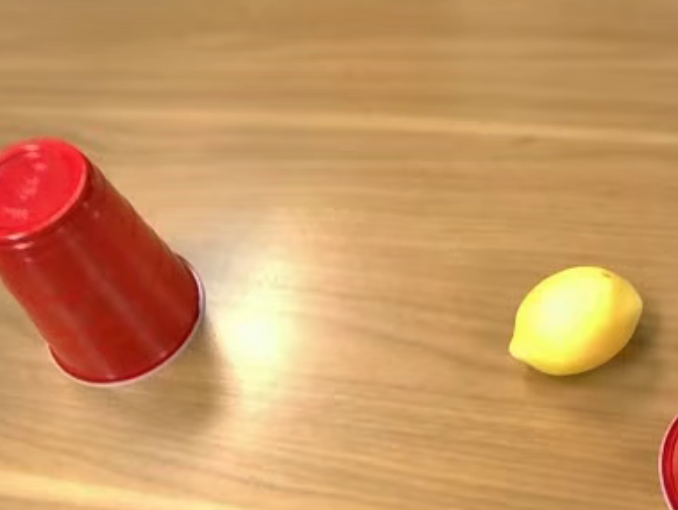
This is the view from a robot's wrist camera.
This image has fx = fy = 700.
In camera coordinates, point 571,290 has a depth of 33.1 centimetres.
Point 186,0 has a depth from the camera of 59.9 centimetres.
In camera coordinates, point 315,435 has a depth of 35.9 centimetres.
The photo places point 621,163 at a depth of 43.4 centimetres.
